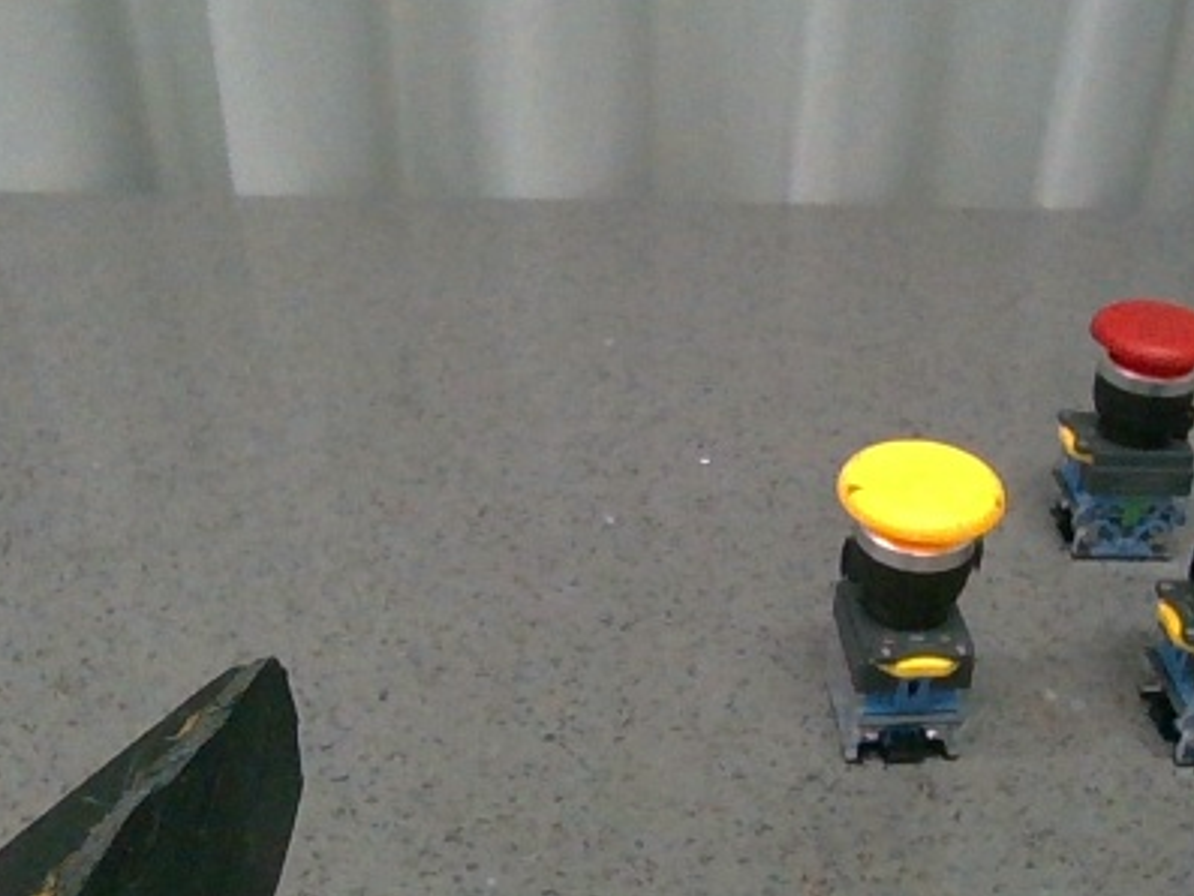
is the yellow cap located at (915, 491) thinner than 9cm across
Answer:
yes
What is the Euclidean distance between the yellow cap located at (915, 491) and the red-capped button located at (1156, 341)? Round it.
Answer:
about 12cm
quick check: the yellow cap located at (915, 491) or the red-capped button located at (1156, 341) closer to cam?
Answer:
the yellow cap
